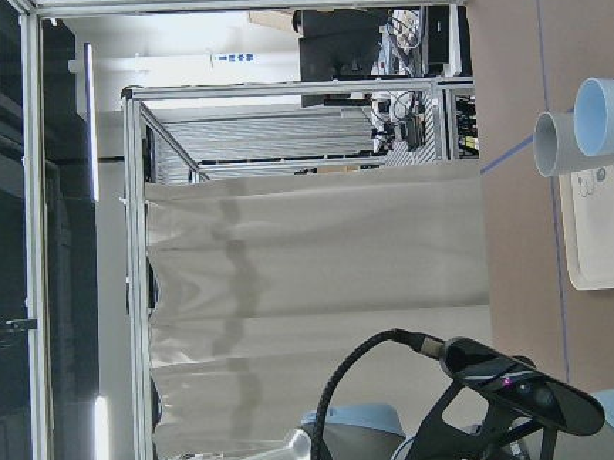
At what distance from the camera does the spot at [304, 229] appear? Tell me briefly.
The spot at [304, 229] appears at a camera distance of 195 centimetres.

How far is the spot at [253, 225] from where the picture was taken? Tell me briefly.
Seen from the camera, the spot at [253, 225] lies at a depth of 196 centimetres.

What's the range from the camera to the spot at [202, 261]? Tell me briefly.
From the lens, the spot at [202, 261] is about 196 centimetres away.

